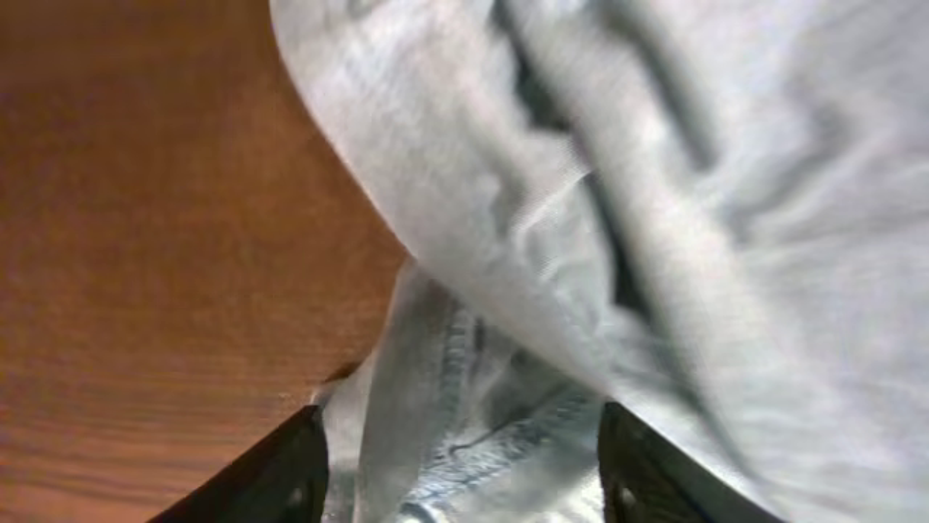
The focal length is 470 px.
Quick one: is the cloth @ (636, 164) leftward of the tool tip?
no
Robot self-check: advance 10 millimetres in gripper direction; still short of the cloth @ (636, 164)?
yes
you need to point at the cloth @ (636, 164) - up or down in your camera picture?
up
